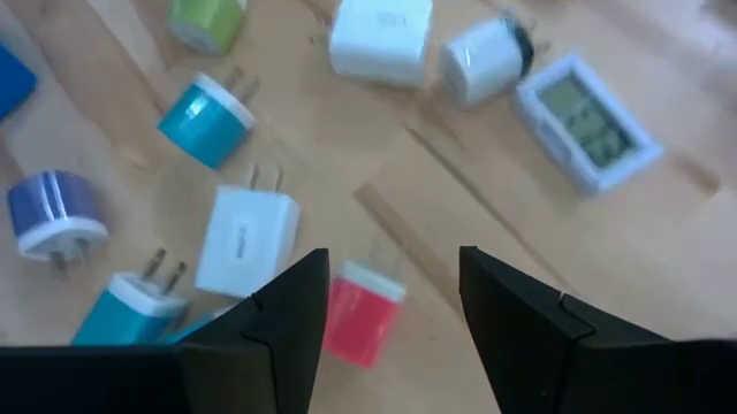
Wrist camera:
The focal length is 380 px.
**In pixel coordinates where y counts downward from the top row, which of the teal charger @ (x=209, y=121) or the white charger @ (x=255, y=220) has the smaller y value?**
the teal charger

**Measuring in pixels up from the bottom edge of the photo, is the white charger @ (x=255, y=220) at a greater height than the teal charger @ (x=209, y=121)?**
no

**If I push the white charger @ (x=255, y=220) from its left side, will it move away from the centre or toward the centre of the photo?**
toward the centre

